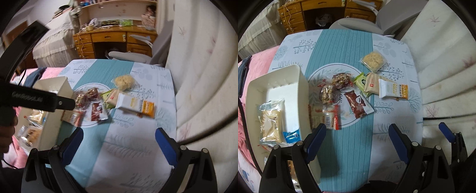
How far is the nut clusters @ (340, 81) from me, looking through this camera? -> about 0.243 m
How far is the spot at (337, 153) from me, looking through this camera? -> about 0.230 m
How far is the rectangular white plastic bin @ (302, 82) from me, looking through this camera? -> about 0.190 m
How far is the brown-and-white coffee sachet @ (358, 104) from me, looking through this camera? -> about 0.248 m
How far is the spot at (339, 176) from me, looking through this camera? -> about 0.213 m
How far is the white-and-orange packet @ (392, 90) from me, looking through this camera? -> about 0.253 m
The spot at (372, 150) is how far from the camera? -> about 0.248 m
